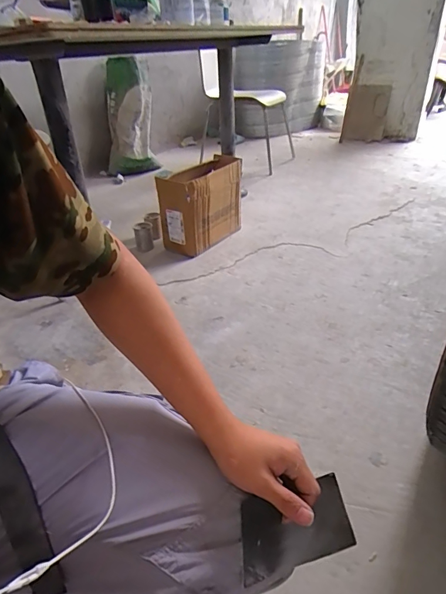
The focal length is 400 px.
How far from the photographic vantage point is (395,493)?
70.9 centimetres

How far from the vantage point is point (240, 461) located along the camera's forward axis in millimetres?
418

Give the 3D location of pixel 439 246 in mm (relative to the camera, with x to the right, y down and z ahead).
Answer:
(795, -187, 1469)

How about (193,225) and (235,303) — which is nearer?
(235,303)

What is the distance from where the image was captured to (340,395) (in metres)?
0.904

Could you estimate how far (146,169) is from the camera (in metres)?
2.339

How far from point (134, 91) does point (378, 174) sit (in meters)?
1.421

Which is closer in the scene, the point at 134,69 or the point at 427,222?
the point at 427,222

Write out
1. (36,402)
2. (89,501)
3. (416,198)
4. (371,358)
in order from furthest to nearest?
(416,198) > (371,358) > (36,402) > (89,501)

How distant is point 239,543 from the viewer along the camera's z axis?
1.341 feet

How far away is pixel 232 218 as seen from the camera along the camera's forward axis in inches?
63.93

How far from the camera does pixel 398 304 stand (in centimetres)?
118.5

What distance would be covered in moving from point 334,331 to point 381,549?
559 mm

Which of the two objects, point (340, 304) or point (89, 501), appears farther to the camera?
point (340, 304)

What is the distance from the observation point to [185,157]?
8.710 ft

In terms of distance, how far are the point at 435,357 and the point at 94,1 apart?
1.225m

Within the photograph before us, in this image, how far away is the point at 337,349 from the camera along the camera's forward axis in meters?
1.039

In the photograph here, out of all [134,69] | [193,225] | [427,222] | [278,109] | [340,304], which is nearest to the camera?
[340,304]

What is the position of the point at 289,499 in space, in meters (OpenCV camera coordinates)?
(0.067, 0.205, 0.404)

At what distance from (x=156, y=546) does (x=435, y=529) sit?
505 millimetres

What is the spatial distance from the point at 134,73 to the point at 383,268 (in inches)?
69.09

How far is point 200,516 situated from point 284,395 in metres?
0.526

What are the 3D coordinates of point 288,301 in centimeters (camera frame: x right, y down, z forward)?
(20.1, 1.3, 122.5)
